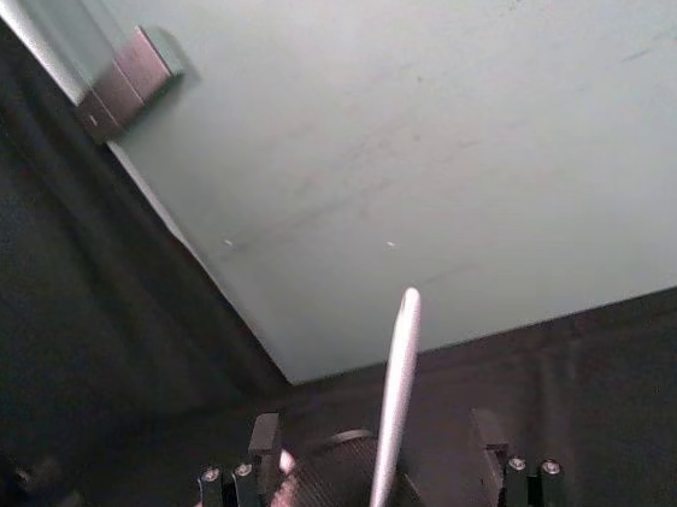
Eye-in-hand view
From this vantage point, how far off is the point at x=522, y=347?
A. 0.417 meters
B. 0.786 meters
A.
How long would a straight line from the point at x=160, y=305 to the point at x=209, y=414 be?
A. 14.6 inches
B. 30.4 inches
A.
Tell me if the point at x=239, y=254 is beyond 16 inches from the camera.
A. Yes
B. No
A.
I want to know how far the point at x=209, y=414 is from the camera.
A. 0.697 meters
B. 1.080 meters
A.
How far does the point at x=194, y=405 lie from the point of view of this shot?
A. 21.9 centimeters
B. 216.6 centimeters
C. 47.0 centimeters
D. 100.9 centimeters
D.
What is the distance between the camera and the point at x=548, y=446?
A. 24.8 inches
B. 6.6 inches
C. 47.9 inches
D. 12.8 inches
D.
